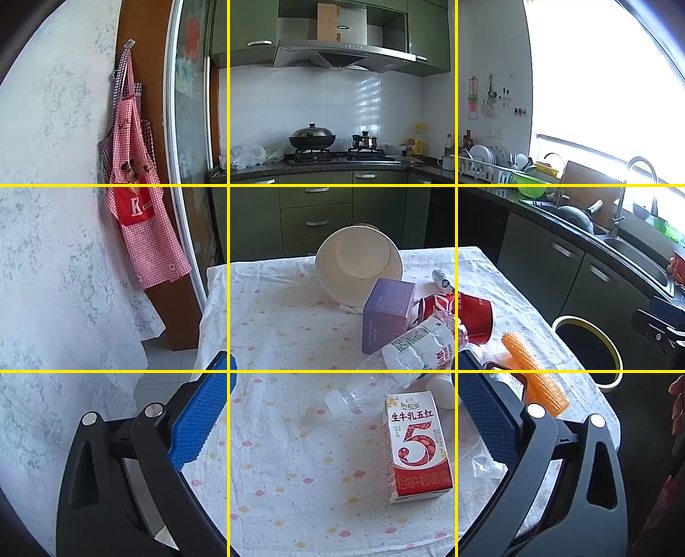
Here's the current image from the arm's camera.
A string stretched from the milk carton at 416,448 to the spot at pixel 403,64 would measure 211.0 centimetres.
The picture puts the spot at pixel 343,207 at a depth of 164.4 centimetres.
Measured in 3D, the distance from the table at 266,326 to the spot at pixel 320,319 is 8.6 centimetres.
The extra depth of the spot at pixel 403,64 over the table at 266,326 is 97.5 centimetres.
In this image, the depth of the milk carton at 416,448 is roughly 19.8 centimetres.
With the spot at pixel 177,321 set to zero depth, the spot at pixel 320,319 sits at -67.3 centimetres.
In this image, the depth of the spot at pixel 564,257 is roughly 69.6 centimetres.
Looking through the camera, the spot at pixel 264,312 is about 42.1 centimetres away.
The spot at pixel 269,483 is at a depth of 19.4 centimetres.
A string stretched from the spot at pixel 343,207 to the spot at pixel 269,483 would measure 160.1 centimetres.
